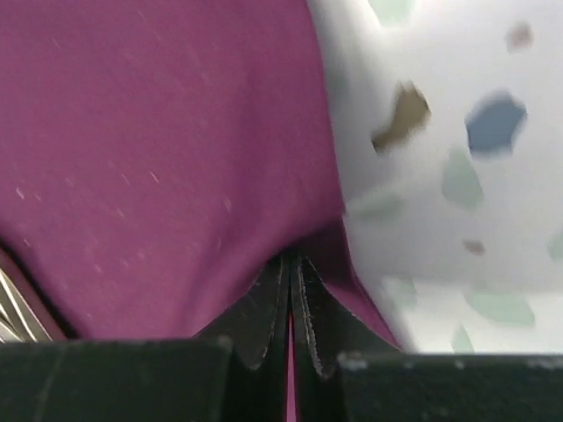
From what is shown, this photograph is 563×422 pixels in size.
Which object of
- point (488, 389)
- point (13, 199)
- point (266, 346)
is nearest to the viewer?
point (488, 389)

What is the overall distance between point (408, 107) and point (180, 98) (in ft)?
0.217

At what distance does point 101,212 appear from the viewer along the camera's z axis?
17.8 cm

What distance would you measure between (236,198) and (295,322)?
6.4 centimetres

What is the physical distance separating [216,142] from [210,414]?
0.113m

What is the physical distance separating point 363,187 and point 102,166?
94mm

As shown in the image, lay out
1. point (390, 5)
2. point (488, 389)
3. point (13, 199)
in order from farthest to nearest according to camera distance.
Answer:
point (13, 199)
point (390, 5)
point (488, 389)

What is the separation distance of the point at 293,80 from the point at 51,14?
0.078 meters

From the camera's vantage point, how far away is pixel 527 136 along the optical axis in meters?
0.105

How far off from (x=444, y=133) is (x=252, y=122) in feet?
0.170

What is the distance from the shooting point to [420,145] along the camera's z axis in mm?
116

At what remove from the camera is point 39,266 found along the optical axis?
206mm

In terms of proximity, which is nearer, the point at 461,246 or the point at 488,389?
the point at 488,389

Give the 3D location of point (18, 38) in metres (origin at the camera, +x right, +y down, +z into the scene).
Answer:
(-0.084, -0.055, 0.148)

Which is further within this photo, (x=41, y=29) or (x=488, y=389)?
(x=41, y=29)

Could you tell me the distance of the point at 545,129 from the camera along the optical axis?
10.2 cm

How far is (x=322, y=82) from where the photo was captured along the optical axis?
11.5cm

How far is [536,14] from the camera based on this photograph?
3.63 inches

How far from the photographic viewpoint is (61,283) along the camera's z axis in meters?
0.208

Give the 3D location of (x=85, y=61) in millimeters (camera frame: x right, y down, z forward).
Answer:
(-60, -46, 143)

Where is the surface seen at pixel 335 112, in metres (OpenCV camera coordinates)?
(0.014, -0.026, 0.121)

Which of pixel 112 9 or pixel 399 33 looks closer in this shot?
pixel 399 33

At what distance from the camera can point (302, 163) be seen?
12.9 cm
